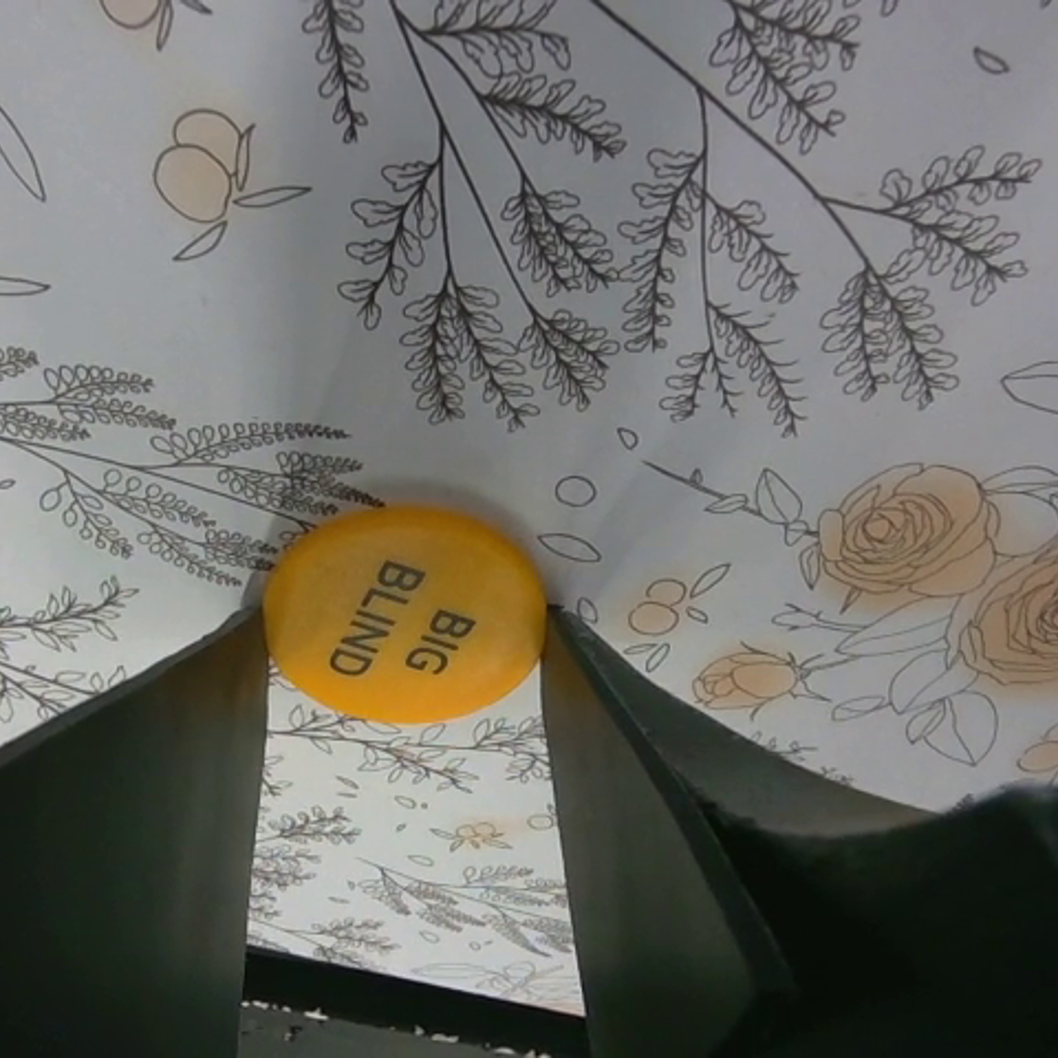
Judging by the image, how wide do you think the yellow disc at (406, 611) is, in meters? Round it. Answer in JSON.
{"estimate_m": 0.05}
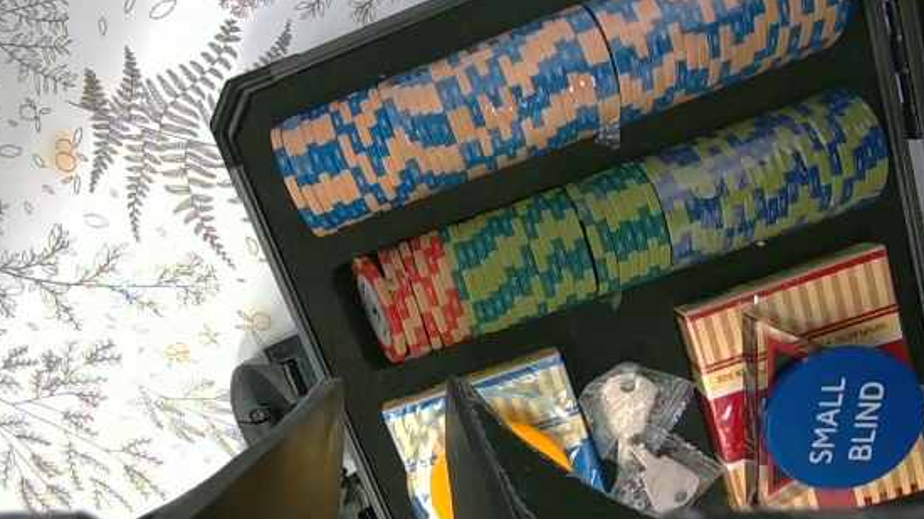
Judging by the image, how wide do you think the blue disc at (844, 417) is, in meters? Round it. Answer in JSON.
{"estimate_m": 0.05}
